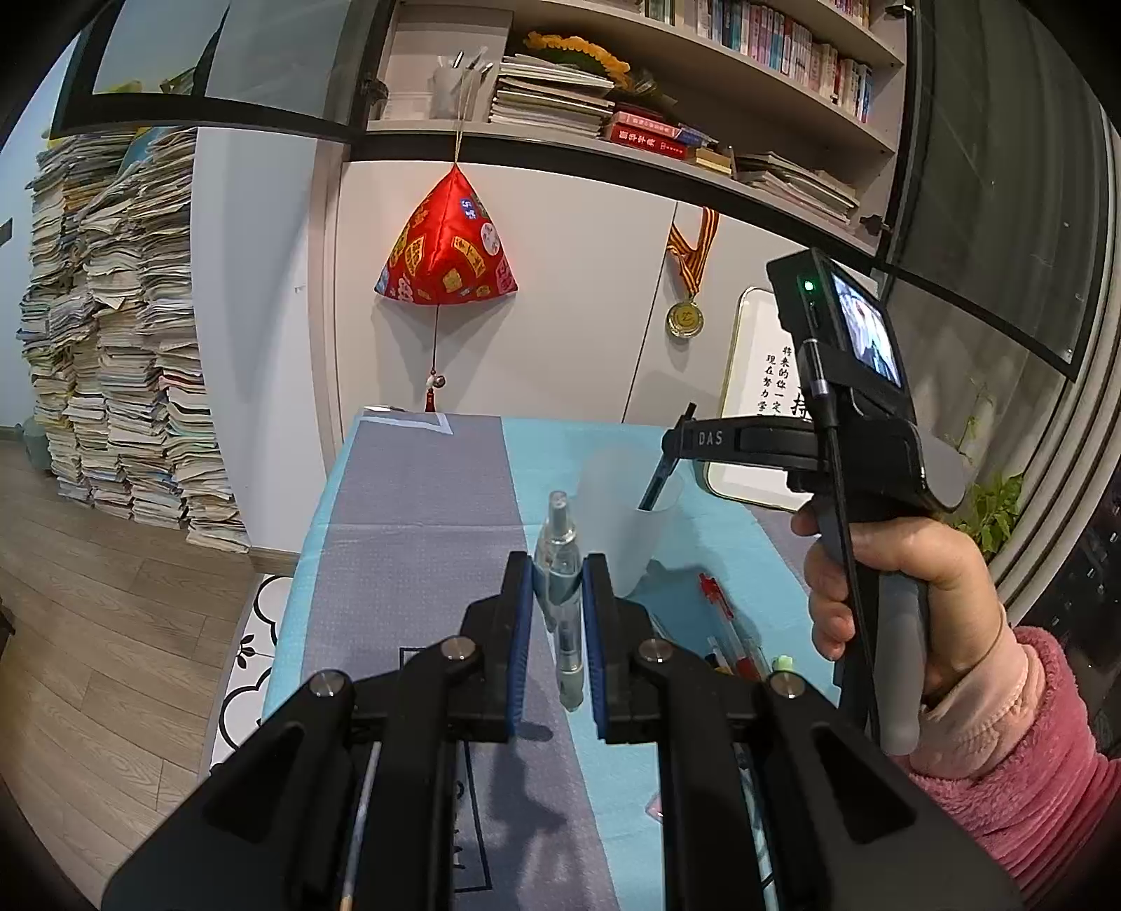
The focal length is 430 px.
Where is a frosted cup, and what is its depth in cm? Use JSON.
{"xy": [613, 526], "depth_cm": 28.1}
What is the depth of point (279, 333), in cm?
53.3
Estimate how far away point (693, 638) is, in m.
0.295
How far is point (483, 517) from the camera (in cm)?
36.8
